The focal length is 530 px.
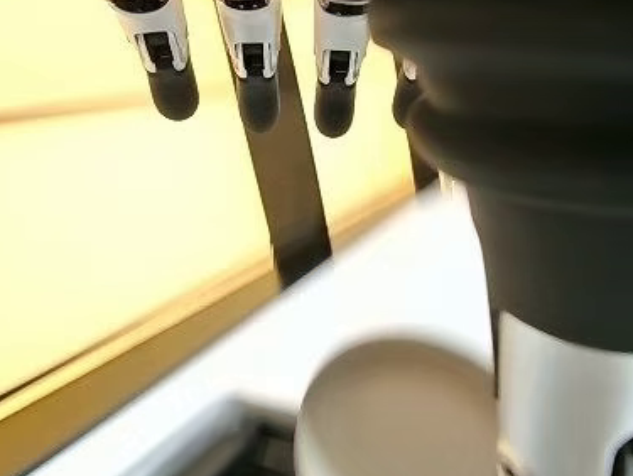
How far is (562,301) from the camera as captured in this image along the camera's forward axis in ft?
0.23

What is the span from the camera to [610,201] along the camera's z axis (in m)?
0.06

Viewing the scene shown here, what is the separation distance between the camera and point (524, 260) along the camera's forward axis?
0.235 ft

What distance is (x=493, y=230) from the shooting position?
73 mm

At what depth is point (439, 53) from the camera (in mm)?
61

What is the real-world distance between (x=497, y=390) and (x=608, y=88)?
0.06 metres

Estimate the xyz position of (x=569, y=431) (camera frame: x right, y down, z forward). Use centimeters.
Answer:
(3.7, 2.9, 8.2)

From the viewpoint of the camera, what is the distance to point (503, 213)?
0.229 ft

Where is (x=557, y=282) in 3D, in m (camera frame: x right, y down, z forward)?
(0.031, 0.006, 0.070)

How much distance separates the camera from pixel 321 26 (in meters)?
0.15

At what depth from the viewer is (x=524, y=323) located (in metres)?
0.08

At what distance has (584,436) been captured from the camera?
82 millimetres

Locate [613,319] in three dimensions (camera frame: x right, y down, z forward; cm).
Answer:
(3.7, 1.0, 7.0)
